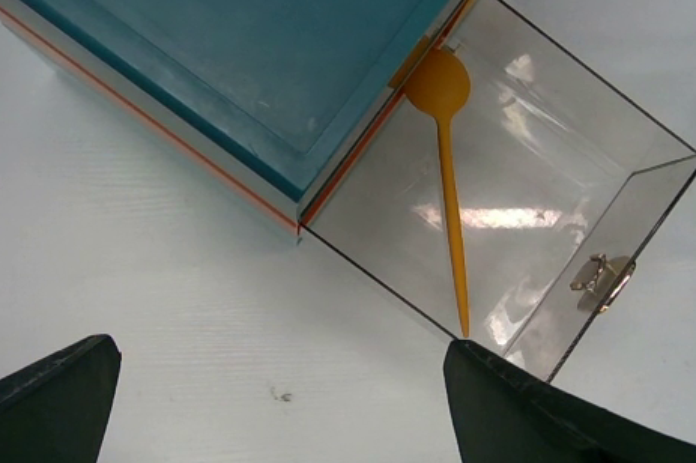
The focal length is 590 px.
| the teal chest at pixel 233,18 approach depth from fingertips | 12.3 centimeters |
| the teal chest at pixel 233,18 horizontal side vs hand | left |
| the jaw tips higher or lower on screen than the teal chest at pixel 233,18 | lower |
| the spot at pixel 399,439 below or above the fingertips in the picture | below |
